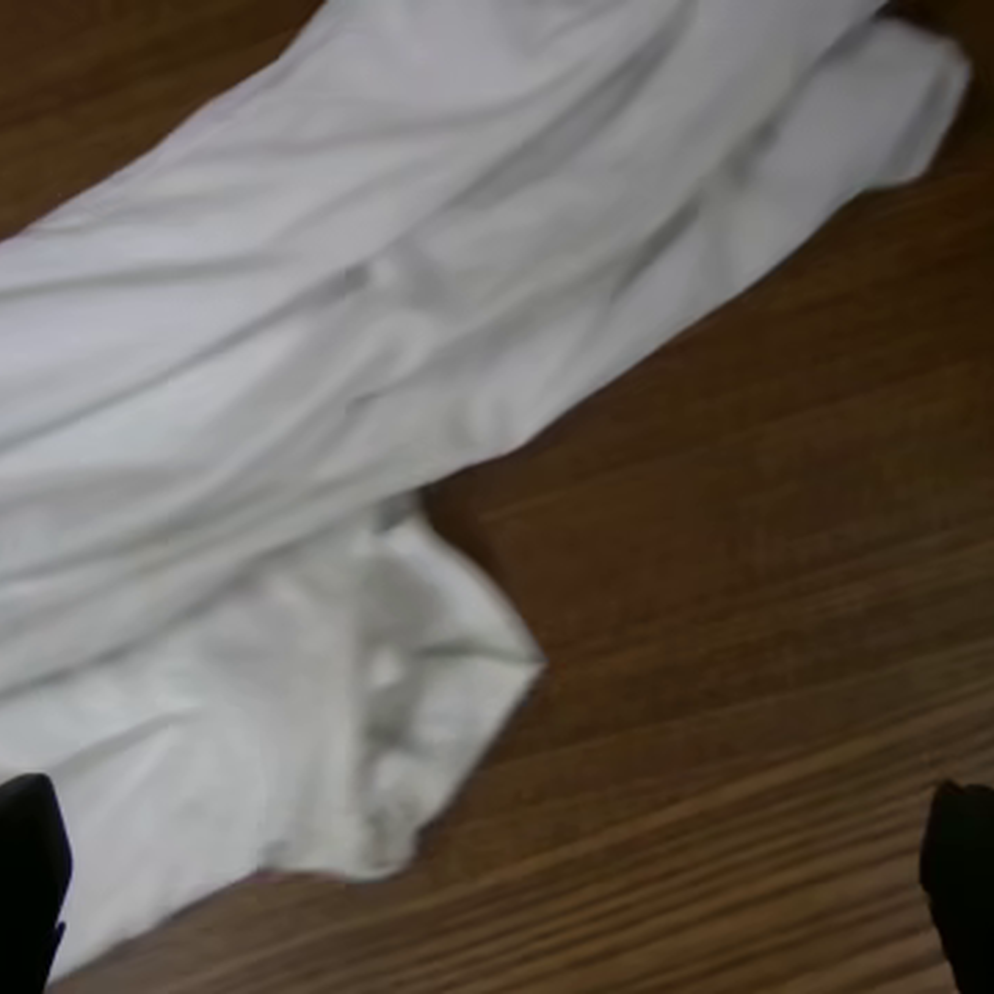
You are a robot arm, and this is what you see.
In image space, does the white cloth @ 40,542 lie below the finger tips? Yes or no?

No.

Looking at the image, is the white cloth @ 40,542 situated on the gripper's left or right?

Left, no doubt.

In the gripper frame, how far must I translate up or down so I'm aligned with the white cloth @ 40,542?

Go 0.053 meters down.

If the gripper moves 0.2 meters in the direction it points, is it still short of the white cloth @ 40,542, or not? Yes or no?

no

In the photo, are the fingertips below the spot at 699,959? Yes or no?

No.

